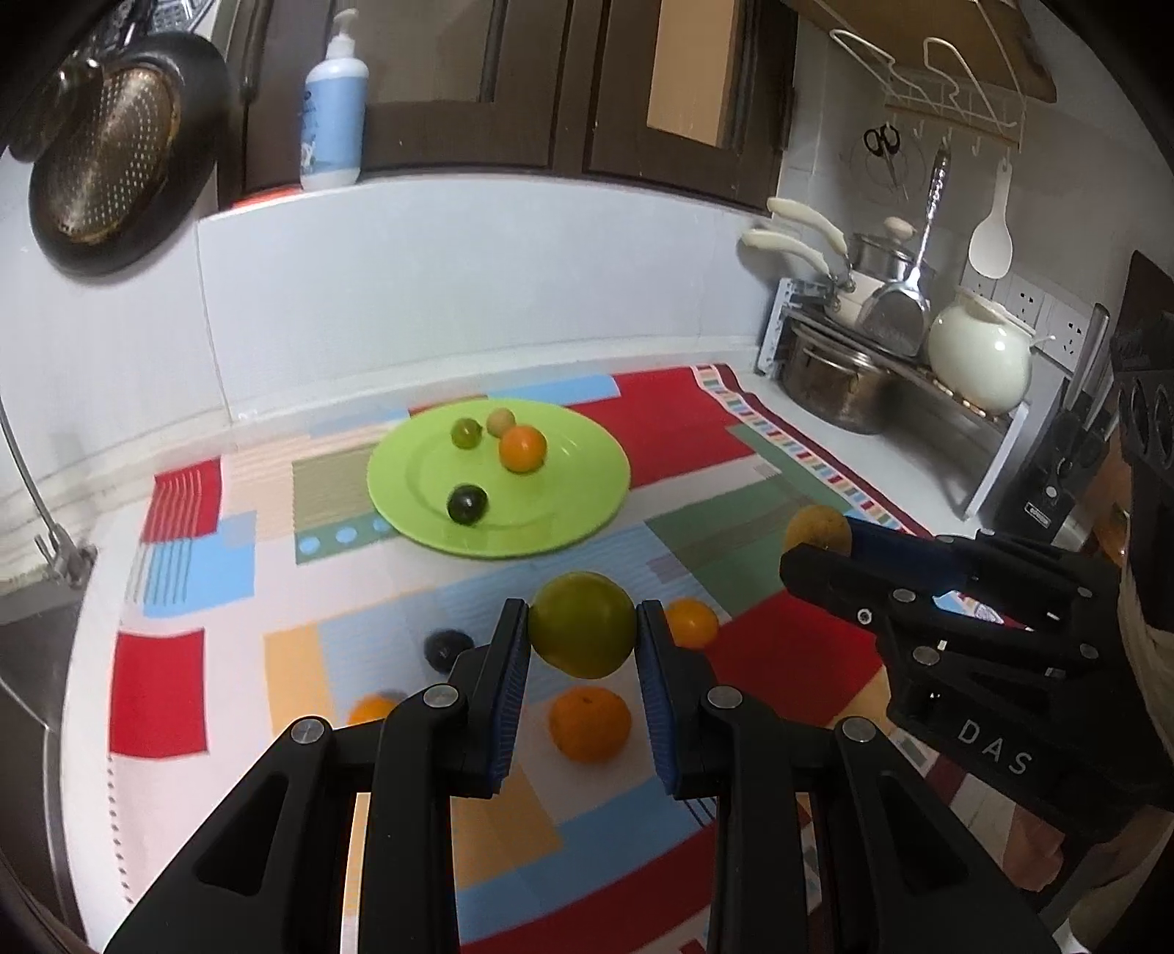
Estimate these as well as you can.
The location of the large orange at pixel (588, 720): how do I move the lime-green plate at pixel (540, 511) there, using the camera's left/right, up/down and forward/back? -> Right by 3.5 centimeters, down by 9.3 centimeters, back by 15.5 centimeters
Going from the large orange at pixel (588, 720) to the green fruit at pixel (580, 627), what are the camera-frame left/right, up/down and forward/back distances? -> Left by 0.3 centimeters, up by 7.3 centimeters, back by 8.9 centimeters
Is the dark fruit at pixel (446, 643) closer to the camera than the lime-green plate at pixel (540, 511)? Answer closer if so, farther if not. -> Closer
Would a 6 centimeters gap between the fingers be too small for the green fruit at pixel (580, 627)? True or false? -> False
